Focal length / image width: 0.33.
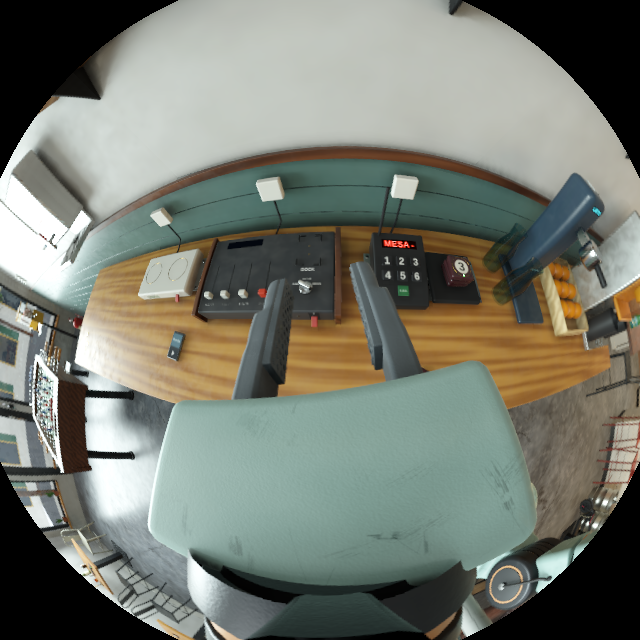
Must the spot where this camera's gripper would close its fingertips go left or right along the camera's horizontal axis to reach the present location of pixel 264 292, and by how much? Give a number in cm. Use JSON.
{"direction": "left", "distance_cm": 13.3}

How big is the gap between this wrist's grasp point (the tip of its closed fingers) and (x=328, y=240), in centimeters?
46.2

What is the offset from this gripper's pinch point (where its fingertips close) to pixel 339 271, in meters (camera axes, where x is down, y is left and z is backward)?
(-0.088, -0.048, -0.379)

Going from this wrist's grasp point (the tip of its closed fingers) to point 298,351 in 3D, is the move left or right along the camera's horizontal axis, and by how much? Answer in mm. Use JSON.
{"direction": "left", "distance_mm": 54}

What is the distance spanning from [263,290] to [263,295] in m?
0.014

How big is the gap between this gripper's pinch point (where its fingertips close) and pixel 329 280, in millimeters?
386

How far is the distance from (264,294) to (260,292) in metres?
0.011

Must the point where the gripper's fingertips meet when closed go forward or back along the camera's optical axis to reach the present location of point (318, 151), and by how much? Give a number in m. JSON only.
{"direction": "forward", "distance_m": 0.259}

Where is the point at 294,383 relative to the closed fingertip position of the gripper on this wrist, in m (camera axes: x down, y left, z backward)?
(0.187, 0.062, -0.366)

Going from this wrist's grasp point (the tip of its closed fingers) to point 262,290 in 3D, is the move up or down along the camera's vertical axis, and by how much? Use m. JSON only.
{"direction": "up", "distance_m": 0.039}

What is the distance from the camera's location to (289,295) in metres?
0.118

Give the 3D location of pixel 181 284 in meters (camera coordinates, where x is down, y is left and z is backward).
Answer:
(-0.116, 0.452, -0.578)

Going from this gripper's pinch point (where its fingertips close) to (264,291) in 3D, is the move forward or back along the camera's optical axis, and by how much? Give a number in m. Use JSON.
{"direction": "forward", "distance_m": 0.359}

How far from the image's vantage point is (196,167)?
419mm

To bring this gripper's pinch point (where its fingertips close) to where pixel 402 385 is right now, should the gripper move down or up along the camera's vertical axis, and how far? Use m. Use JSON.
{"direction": "down", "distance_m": 0.045}

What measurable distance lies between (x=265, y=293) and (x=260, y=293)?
12mm

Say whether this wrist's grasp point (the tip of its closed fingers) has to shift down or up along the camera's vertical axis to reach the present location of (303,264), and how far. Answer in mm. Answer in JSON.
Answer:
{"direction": "up", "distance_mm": 113}

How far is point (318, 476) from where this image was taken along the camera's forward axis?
3.0 cm

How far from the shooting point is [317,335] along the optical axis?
53.1 centimetres

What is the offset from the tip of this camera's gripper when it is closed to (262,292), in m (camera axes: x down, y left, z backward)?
(-0.034, 0.138, -0.358)
